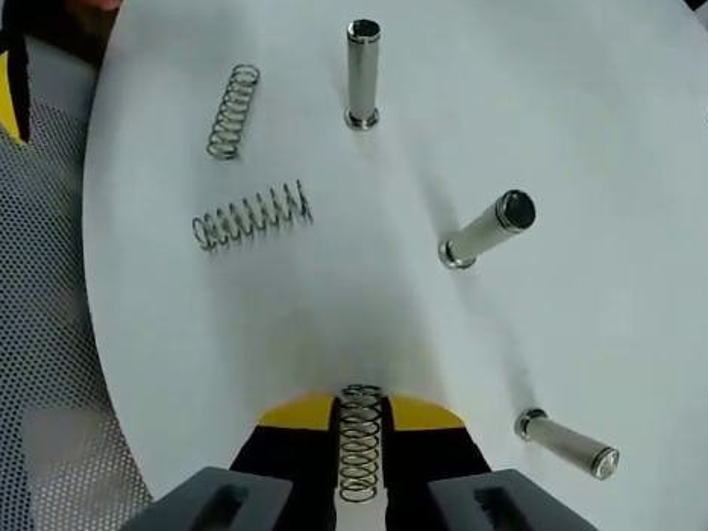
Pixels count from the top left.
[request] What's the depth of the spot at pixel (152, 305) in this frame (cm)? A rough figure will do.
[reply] Roughly 13 cm.
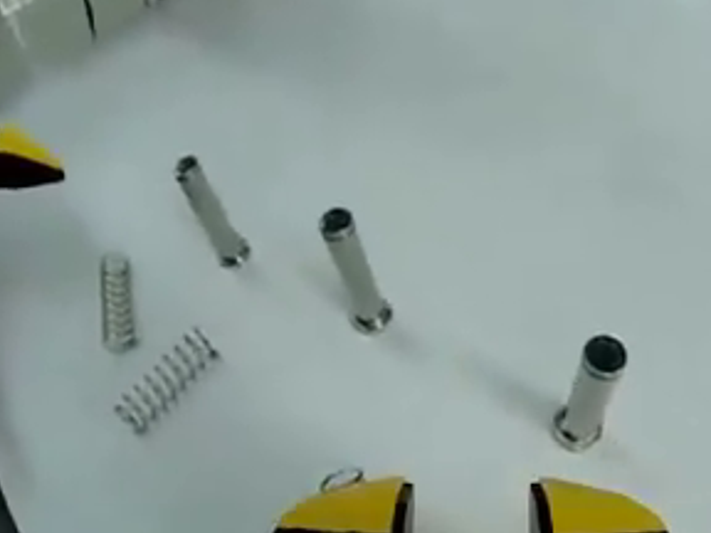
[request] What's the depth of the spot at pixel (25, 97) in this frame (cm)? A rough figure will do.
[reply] Roughly 47 cm.
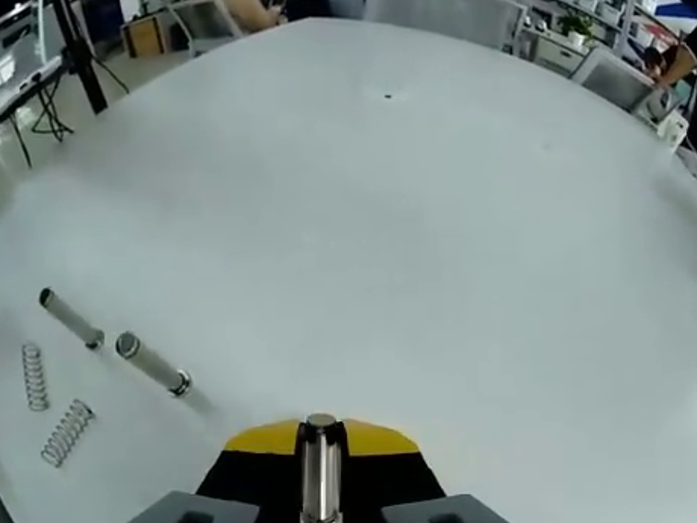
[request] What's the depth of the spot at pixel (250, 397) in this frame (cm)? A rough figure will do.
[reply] Roughly 15 cm.
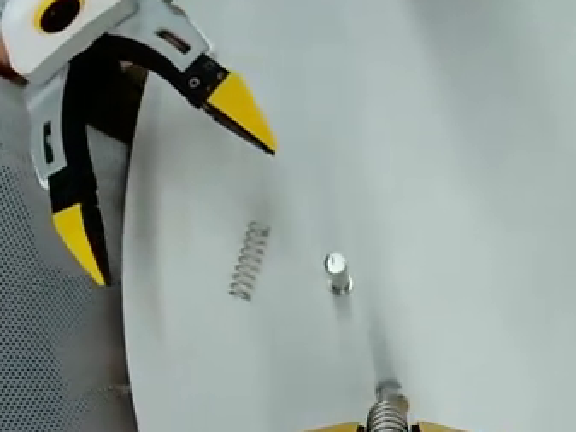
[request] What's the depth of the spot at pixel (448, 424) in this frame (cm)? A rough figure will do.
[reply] Roughly 18 cm.
